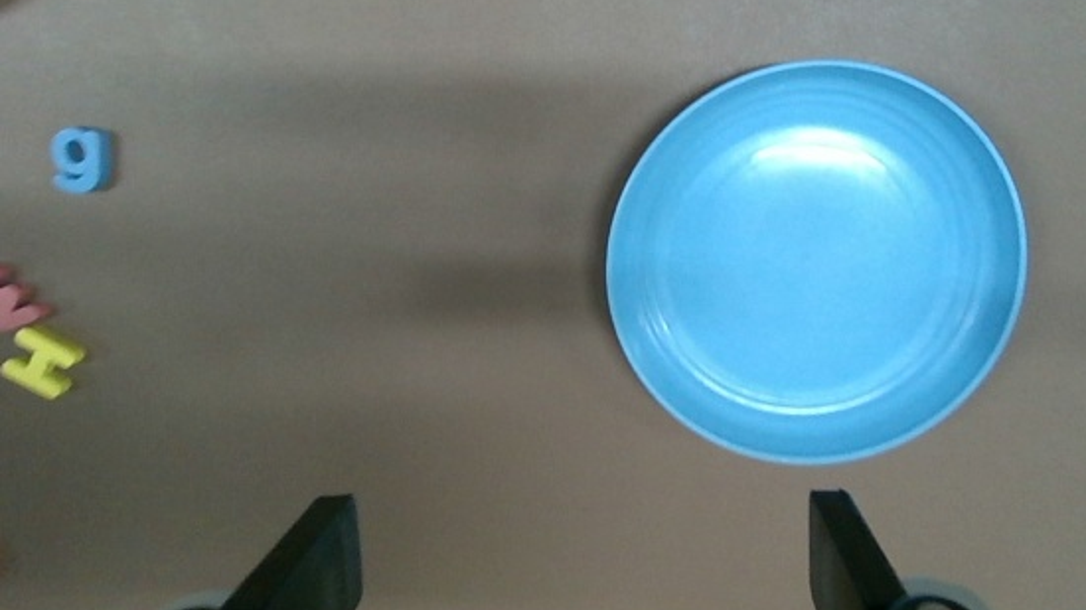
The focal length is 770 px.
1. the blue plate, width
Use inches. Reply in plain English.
About 7.7 inches across.
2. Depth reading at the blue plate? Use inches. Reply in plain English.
It's 15.0 inches away.
